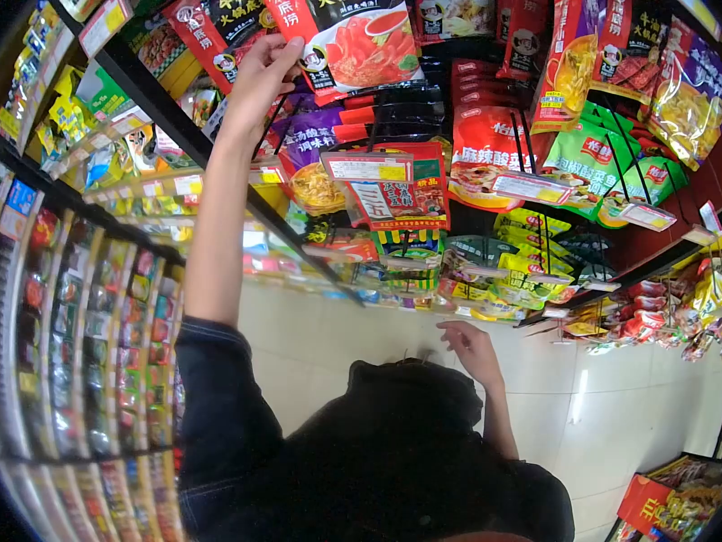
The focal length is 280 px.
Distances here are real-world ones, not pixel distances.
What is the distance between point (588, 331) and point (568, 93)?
34.32 inches

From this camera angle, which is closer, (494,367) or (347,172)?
(347,172)

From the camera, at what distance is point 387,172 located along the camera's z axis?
0.969 feet

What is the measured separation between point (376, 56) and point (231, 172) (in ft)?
0.694

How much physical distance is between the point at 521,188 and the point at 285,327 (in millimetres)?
1520

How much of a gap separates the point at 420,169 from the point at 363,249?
0.442 m

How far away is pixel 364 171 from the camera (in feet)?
0.988

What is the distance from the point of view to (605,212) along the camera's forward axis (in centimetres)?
43.6

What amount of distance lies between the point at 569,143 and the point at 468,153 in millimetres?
198

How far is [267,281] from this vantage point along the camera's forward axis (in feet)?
5.346

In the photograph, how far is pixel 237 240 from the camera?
0.306 m

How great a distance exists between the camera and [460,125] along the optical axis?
0.377m

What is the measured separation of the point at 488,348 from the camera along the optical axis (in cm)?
43.8

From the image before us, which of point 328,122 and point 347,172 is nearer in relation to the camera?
point 347,172

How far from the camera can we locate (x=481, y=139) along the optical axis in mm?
389

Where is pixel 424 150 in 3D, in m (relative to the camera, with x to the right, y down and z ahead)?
(0.085, -0.162, 0.342)

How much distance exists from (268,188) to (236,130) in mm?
374

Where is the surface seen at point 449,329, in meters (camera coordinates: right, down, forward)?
(0.164, 0.109, 0.489)

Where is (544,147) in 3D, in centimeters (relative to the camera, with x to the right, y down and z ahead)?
(31.0, -20.9, 36.1)

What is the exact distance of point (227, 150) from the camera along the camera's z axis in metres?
0.239
